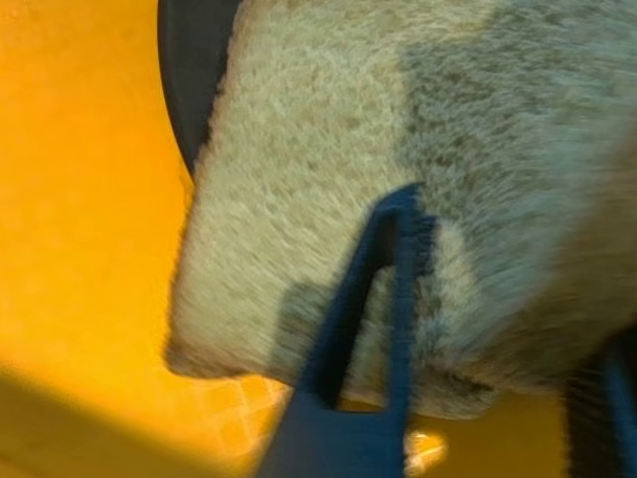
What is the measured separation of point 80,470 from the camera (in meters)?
0.210

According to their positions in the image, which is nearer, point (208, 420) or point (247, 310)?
point (247, 310)

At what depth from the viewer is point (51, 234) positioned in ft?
0.708

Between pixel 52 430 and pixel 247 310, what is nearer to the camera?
pixel 247 310

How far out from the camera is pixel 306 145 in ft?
0.413

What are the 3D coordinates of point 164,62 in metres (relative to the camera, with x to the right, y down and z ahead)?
(-0.041, -0.049, 0.196)

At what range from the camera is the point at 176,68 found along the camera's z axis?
0.639 feet

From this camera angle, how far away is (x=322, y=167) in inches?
4.84

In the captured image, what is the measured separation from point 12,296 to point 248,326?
11.9cm

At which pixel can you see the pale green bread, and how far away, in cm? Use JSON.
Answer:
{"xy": [481, 135], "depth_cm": 10.5}

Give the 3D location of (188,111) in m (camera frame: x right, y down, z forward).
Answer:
(-0.034, -0.035, 0.194)

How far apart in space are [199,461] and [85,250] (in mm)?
71

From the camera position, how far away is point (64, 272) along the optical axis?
0.704 feet

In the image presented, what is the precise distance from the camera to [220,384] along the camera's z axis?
0.673ft

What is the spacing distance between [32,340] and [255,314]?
11.6cm

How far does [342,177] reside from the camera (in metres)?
0.120

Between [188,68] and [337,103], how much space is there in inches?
3.28
